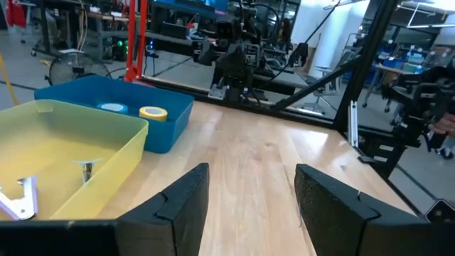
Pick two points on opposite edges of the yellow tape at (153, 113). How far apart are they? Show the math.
True size ≈ 6.0 cm
Edge pixels: (139, 110), (166, 115)
Apparent size = √((166 - 139)² + (115 - 110)²) = 27 px
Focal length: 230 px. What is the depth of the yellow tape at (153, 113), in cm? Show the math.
Distance = focal length · true size / apparent size = 230 · 6.0 / 27 = 51.1 cm
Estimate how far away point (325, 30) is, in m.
3.648
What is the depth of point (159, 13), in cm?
103.6
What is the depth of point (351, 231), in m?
0.064
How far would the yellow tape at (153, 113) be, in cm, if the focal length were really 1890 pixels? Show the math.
Distance = focal length · true size / apparent size = 1890 · 6.0 / 27 = 420.0 cm
